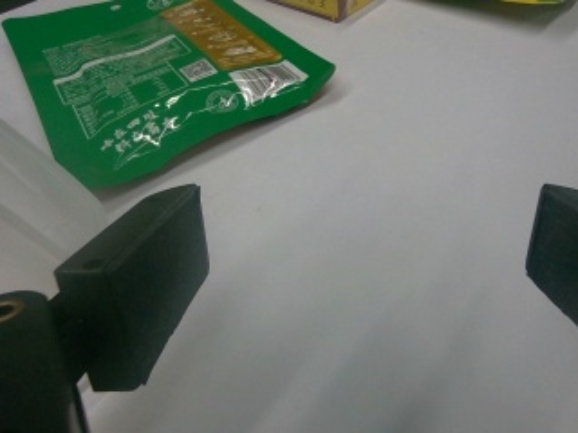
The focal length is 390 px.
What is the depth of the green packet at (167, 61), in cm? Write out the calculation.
Physical size ≈ 15.7 cm
Endpoints: (39, 112), (264, 23)
Size in pixels = √((264 − 39)² + (112 − 23)²) = 242 px
Distance from the camera = focal length × physical size ÷ size in pixels = 390 × 15.7 ÷ 242 = 25.3 cm
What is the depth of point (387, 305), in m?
0.153
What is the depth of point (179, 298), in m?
0.087
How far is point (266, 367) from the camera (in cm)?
14.1
